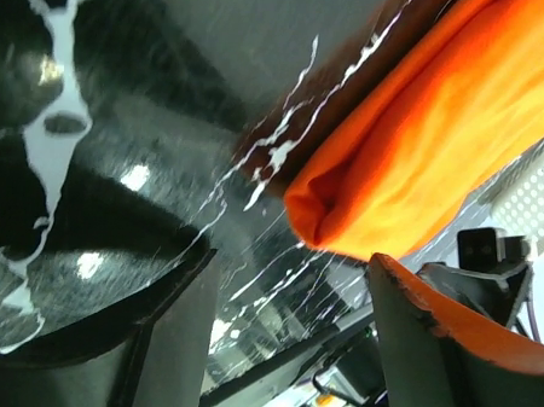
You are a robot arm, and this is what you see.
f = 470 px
the surface at 204,342 to the surface at 511,94 dist (centimetres) = 14
the surface at 204,342 camera range (centimetres) = 13
depth order the surface at 125,23 vs the surface at 511,94 - farther = surface at 511,94
more distant of the surface at 187,40 / the surface at 518,164 = surface at 518,164
the surface at 29,224 depth value (centimetres) = 9
